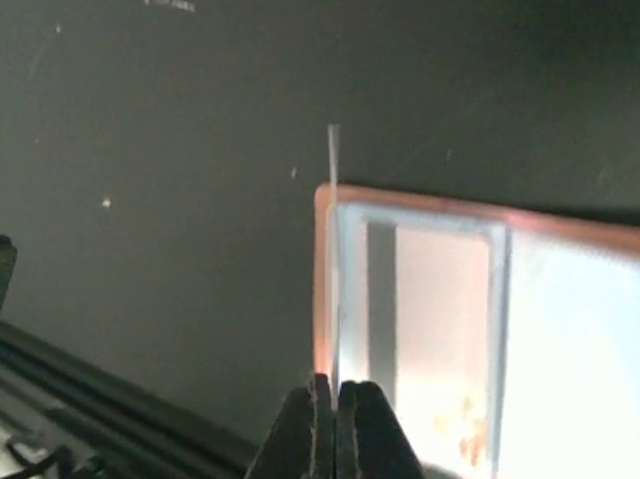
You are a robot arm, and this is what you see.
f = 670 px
[INFO] farther from lens, the spot at (x=557, y=224) or the spot at (x=207, y=237): the spot at (x=207, y=237)
[INFO] distance the spot at (x=207, y=237) to the spot at (x=601, y=411): 7.9 inches
[INFO] distance the spot at (x=466, y=307) to the spot at (x=557, y=224): 1.7 inches
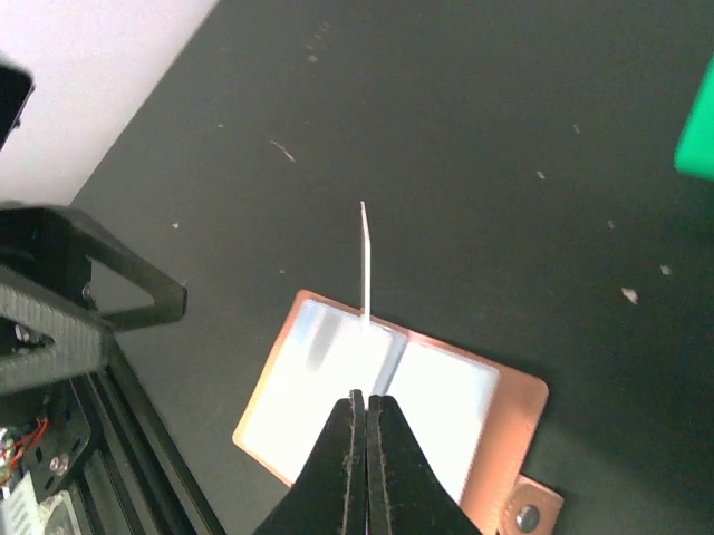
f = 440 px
[INFO] farther from lens, the spot at (x=368, y=133) or the spot at (x=607, y=217): the spot at (x=368, y=133)
[INFO] distance the spot at (x=195, y=285) to the spot at (x=368, y=133): 7.3 inches
[INFO] distance the spot at (x=607, y=217) to the spot at (x=526, y=425): 4.2 inches
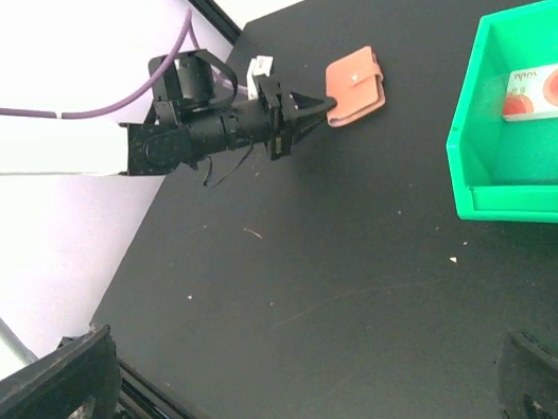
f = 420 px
[INFO] farther from lens, the spot at (x=81, y=92) or the spot at (x=354, y=211): the spot at (x=81, y=92)
[INFO] distance the spot at (x=81, y=92) to the spot at (x=386, y=149): 23.1 inches
[INFO] distance the spot at (x=312, y=279) to the spot at (x=354, y=211): 3.5 inches
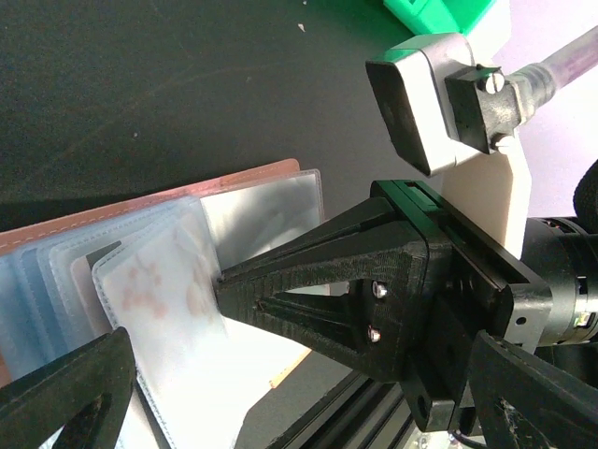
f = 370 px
[INFO] farther from lens, the spot at (x=572, y=20) or the spot at (x=306, y=84): the spot at (x=572, y=20)
[INFO] distance the spot at (x=299, y=270) to the spot at (x=536, y=67): 3.7 inches
[INFO] distance the spot at (x=572, y=20) to the spot at (x=306, y=84): 24.2 inches
